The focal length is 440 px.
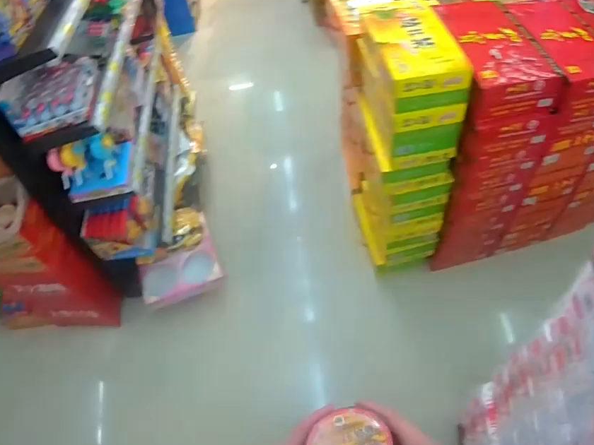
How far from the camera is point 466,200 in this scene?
4.337 ft

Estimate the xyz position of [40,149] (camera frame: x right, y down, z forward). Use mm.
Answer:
(-747, -198, 1095)

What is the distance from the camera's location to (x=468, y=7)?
1221 millimetres

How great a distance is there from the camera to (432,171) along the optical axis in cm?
124.4

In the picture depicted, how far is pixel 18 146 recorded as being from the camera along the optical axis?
3.563ft

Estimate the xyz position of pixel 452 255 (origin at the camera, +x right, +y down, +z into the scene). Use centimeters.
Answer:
(60.8, 14.0, 162.7)

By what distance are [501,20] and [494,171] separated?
470 millimetres

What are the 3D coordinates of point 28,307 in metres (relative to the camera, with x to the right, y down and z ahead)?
(-1.089, 0.386, 1.520)

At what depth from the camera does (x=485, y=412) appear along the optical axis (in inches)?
43.08

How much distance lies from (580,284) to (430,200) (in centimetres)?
71.1

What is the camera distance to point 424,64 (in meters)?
0.960

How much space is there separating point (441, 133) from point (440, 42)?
0.246 metres

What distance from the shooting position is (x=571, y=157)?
125.8cm

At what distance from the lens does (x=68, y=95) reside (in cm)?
97.5

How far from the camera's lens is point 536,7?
1330 mm
